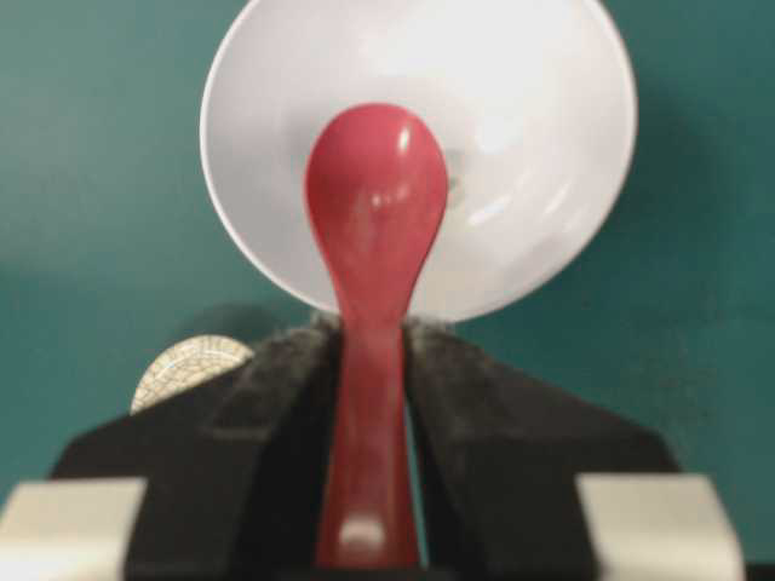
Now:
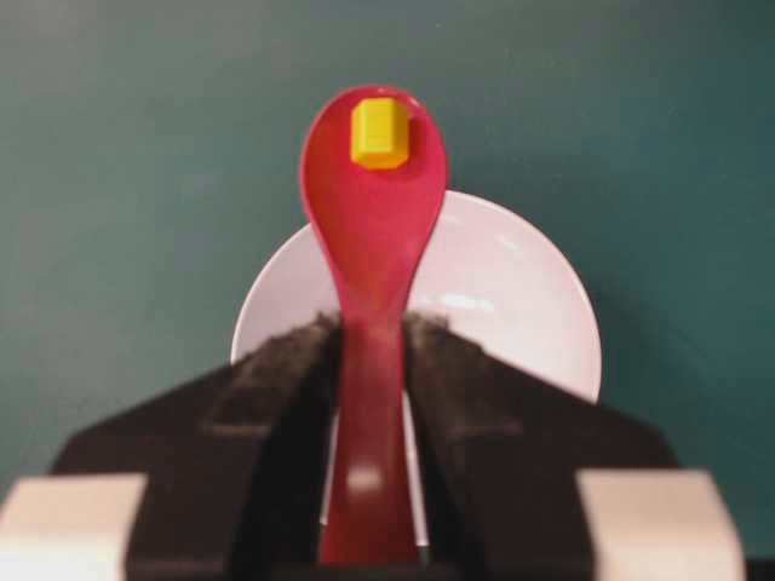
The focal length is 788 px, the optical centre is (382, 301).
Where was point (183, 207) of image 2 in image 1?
out of view
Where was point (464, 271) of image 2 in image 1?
[481, 33]
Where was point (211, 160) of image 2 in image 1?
out of view
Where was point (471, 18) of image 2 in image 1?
out of view
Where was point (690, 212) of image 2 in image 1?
out of view
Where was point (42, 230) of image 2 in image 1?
out of view
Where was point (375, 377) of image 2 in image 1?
moved
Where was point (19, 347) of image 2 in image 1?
out of view
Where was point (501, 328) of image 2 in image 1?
[521, 99]
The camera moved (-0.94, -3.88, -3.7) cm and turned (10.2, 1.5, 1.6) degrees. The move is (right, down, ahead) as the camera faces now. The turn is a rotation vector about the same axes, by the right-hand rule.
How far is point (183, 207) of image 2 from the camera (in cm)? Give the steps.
In image 1: out of view, so can't triangulate
Estimated depth ≈ 44.2 cm
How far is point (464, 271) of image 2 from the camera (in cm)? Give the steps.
In image 1: (481, 33)
Lens distortion: small
Without the rotation = (481, 33) rotated by (-10.2, -1.5, -1.6) degrees = (451, 180)
Disparity in y = 180 − 271 = -91 px
Pixels from centre = 180 − 301 = -121 px
Depth = (focal length × move down − pixels from centre × move ahead) / disparity = (788 × (-3.88) − (-121) × (-3.7)) / (-91) = (-3057.44 − 447.7) / (-91) = -3505.14 / (-91) = 38.5 cm
